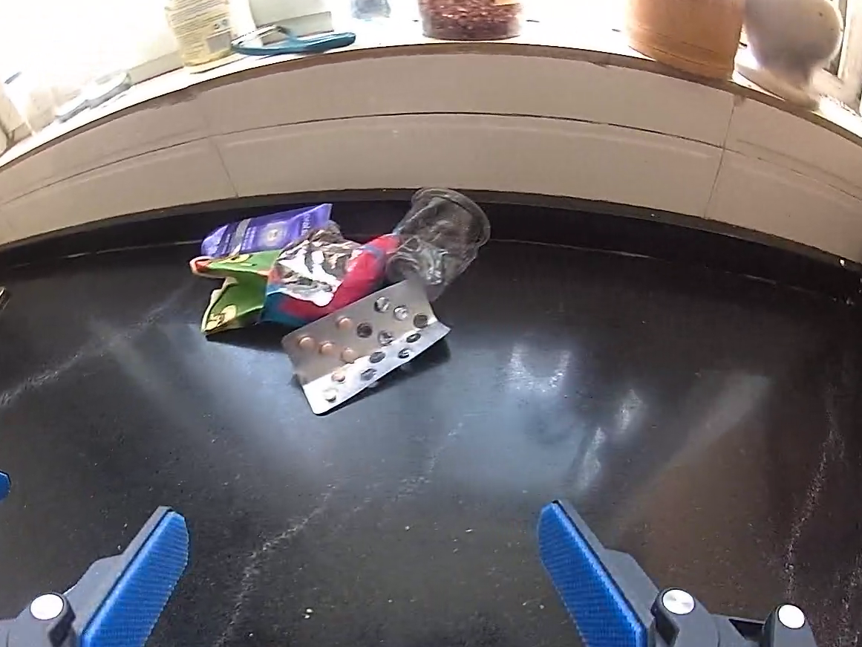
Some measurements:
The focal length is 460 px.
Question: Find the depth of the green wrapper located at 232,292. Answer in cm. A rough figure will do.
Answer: roughly 37 cm

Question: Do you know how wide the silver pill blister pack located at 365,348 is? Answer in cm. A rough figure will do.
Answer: roughly 6 cm

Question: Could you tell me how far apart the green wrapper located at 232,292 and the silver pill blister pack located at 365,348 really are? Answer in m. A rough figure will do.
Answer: roughly 0.13 m

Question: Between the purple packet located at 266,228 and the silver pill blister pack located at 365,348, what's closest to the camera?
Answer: the silver pill blister pack

